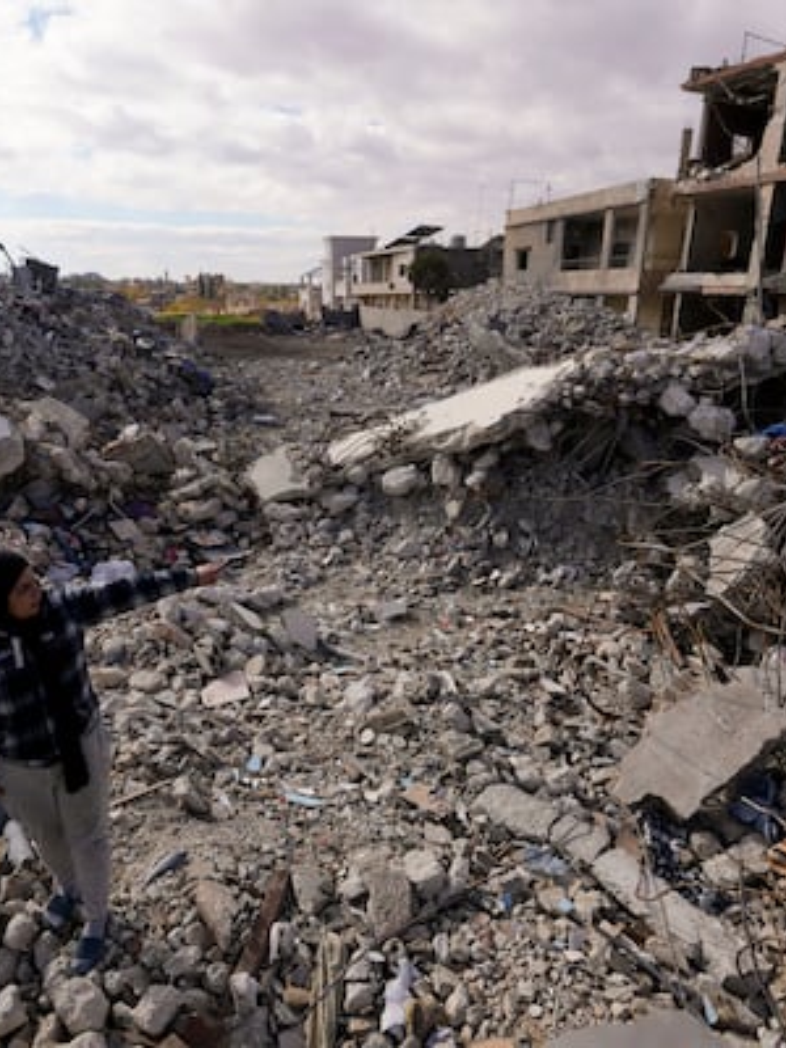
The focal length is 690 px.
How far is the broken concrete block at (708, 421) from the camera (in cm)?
491.0
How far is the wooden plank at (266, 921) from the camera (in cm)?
234.8
